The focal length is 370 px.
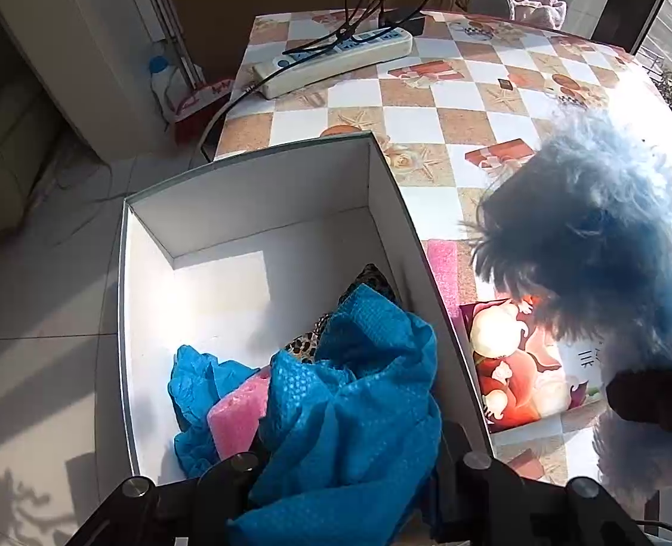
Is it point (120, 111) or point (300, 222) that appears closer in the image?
point (300, 222)

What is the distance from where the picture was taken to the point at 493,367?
0.22m

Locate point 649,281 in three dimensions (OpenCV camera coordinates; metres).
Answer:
(0.081, 0.001, 0.069)

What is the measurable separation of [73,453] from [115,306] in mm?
460

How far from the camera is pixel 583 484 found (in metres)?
0.06

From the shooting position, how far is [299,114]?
0.41m

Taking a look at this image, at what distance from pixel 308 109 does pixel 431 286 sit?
30.4 cm

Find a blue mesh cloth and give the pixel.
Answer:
[344, 430]

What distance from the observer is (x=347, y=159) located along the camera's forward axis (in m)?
0.28

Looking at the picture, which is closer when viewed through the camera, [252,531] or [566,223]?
[252,531]

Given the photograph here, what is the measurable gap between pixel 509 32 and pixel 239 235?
0.58m

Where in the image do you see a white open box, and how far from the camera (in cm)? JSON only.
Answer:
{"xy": [249, 197], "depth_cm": 29.8}

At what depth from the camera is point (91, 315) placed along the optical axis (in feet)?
3.02

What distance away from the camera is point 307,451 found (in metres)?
0.07

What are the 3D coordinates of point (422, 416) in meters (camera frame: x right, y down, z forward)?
(0.020, 0.032, 0.077)

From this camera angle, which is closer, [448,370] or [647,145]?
[647,145]

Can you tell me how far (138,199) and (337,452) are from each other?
0.866ft

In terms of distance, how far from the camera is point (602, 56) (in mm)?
482

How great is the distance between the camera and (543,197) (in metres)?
0.08
